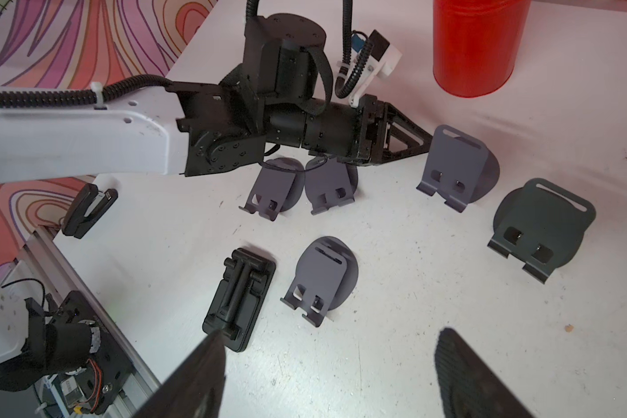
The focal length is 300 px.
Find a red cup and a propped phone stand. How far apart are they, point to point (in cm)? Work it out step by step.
Red cup: pixel (482, 25), depth ~ 31.9 cm
Propped phone stand: pixel (458, 162), depth ~ 32.9 cm
Offset across the image ~ 13.8 cm
Depth offset = 32.9 - 31.9 = 1.0 cm
Distance = sqrt(offset across the image**2 + depth offset**2) = sqrt(13.8**2 + 1.0**2) = 13.8 cm
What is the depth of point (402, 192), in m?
0.40
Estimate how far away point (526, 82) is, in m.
0.40
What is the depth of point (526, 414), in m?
0.06
